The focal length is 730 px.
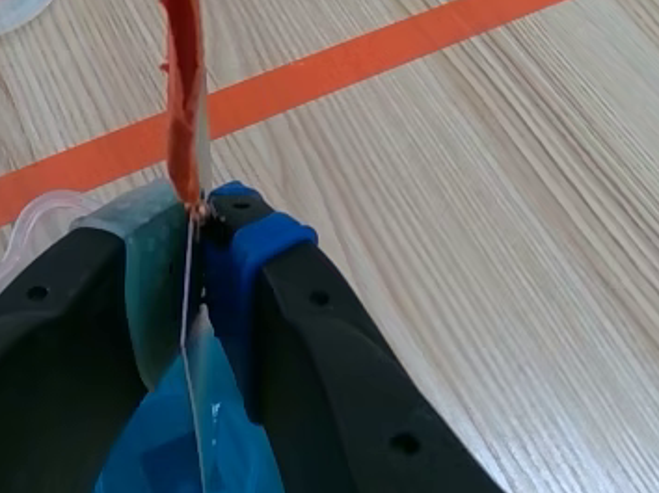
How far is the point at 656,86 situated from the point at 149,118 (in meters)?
0.200

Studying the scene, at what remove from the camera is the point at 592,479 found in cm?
23.3

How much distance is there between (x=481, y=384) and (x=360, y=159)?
0.090 m

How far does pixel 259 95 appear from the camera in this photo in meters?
0.280

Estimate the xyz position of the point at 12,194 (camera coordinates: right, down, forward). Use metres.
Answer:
(-0.115, -0.019, 0.254)

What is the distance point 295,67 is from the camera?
28.6 centimetres

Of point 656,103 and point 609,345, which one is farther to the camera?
point 656,103

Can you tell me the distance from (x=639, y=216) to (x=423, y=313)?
9.0cm

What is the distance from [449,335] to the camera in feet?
0.813

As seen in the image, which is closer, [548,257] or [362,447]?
[362,447]

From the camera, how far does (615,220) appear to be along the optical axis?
0.886ft

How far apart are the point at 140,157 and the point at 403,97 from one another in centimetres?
10.4

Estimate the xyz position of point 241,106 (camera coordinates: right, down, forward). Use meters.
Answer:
(-0.034, -0.054, 0.277)

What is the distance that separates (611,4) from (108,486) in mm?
271

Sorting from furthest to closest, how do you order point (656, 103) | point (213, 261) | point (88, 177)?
point (656, 103) > point (88, 177) > point (213, 261)

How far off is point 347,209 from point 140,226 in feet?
0.538

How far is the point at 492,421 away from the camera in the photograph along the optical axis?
23.8 centimetres

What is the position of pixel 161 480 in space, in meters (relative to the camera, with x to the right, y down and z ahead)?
(-0.048, 0.066, 0.208)

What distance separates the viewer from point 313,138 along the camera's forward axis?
27.4 centimetres

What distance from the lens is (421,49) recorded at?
0.295 m

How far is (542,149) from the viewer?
28.0 cm

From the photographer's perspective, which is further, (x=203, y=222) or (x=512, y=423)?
(x=512, y=423)

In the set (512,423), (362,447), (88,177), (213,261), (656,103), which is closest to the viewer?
(362,447)
